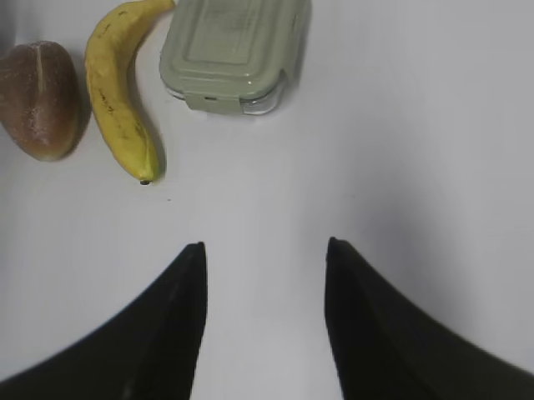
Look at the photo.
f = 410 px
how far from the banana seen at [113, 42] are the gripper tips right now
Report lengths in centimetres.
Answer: 33.0 cm
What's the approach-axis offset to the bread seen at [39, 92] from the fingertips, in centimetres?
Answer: 24.9 cm
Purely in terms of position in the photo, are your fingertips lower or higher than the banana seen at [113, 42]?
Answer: Lower
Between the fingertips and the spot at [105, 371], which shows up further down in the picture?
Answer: The spot at [105, 371]
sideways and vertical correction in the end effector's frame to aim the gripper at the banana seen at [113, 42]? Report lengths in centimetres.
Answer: Left: 13.2 cm, up: 3.6 cm
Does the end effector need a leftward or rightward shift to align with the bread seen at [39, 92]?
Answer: Left
